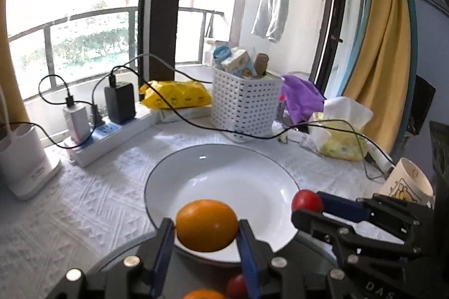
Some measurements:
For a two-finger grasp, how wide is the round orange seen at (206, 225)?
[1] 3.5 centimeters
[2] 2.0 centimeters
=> 1
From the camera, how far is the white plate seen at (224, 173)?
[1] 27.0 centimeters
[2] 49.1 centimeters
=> 1
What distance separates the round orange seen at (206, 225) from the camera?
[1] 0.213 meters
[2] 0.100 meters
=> 2
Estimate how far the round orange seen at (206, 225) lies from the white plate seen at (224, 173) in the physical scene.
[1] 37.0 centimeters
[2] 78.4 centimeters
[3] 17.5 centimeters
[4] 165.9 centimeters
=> 3
